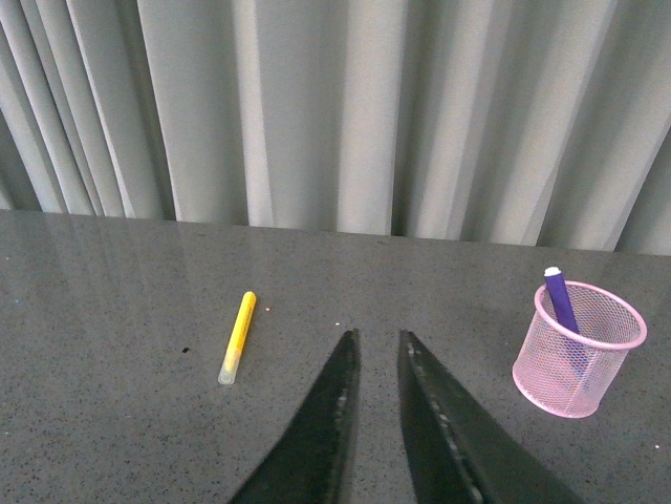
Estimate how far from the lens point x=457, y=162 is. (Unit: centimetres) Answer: 59.8 centimetres
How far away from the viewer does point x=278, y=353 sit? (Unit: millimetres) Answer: 436 millimetres
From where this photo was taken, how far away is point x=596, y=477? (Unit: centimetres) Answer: 33.5 centimetres
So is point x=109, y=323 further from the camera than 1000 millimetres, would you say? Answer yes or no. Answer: No
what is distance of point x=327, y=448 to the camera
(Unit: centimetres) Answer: 6.3 centimetres
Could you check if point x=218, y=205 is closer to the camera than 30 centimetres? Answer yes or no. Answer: No
